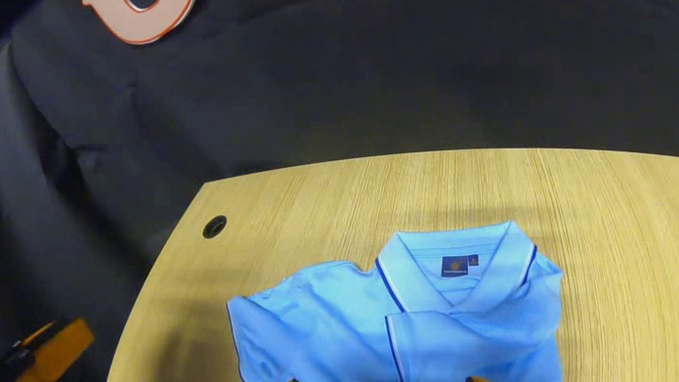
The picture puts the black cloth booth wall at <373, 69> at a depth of 381 millimeters.
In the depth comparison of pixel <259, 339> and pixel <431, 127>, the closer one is pixel <259, 339>.
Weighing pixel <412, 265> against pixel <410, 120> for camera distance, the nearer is pixel <412, 265>.
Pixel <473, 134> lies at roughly 434 millimeters from the camera.
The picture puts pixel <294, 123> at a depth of 499 millimeters.
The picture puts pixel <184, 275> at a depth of 478 millimeters.
